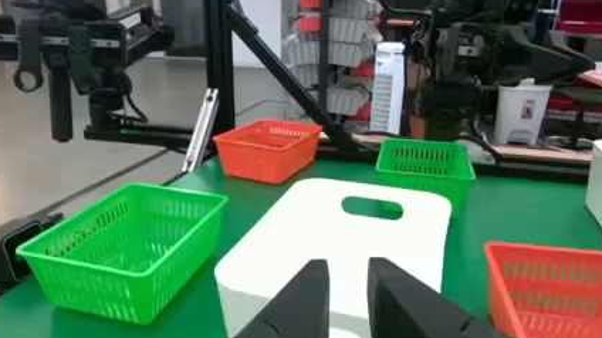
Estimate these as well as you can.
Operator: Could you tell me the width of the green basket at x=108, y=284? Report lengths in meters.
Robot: That'd be about 0.164m.
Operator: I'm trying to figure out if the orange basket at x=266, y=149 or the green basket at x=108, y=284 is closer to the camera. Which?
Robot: the green basket
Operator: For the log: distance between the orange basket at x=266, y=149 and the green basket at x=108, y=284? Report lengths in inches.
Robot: 12.3in
